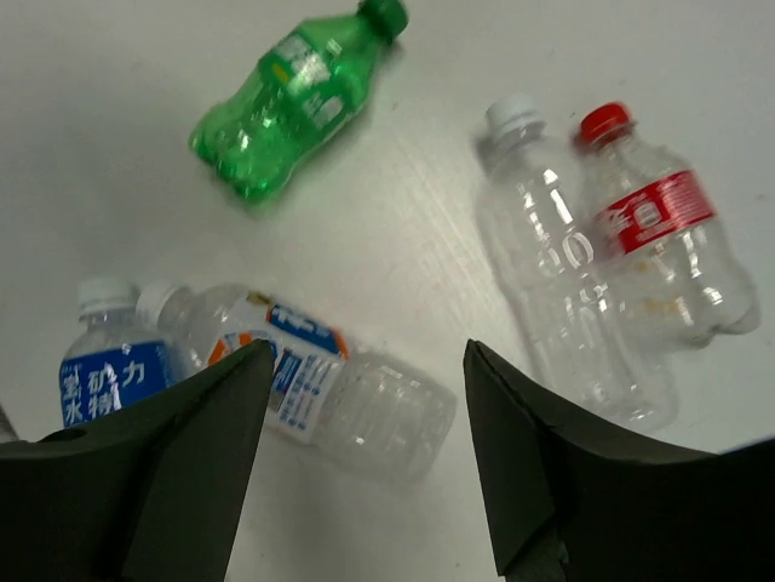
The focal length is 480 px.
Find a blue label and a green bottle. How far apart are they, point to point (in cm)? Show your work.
Blue label: at (101, 382), depth ≈ 26.1 cm
Green bottle: at (310, 84), depth ≈ 27.5 cm
Difference across the image ≈ 20.6 cm
Depth difference = 27.5 − 26.1 = 1.4 cm
Total distance = √(difference across the image² + depth difference²) = √(20.6² + 1.4²) = 20.6 cm
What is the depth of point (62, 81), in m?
0.337
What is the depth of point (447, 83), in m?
0.330
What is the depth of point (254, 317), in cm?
26.3
